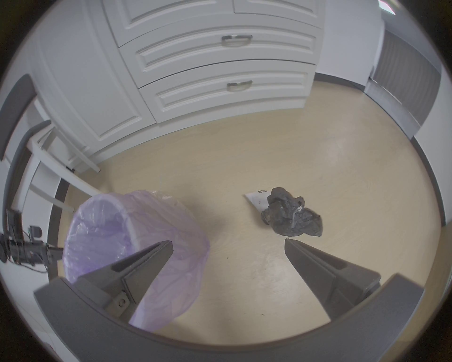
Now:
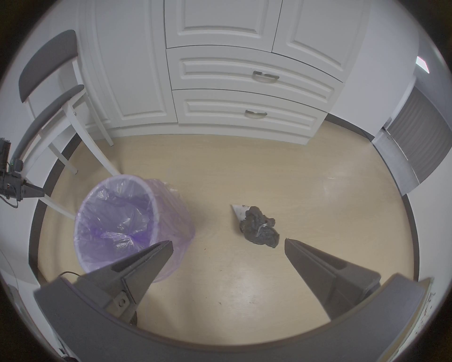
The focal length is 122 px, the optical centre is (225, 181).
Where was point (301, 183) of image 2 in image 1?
[314, 148]
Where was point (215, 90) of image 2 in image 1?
[185, 72]
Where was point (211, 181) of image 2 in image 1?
[211, 174]
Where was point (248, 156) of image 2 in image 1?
[246, 134]
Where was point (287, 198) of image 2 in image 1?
[305, 168]
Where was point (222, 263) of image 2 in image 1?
[254, 269]
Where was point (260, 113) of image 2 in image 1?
[244, 82]
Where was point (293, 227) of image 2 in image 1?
[323, 199]
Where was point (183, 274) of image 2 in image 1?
[210, 294]
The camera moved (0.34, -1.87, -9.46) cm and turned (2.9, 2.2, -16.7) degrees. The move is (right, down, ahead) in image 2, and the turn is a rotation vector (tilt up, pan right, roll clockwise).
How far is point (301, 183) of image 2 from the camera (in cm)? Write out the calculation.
Match in image 1: (314, 148)
Lens distortion: too large to triangulate
Depth ≈ 54.7 cm
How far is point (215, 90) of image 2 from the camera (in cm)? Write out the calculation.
Match in image 1: (185, 72)
Lens distortion: too large to triangulate
Depth ≈ 45.6 cm
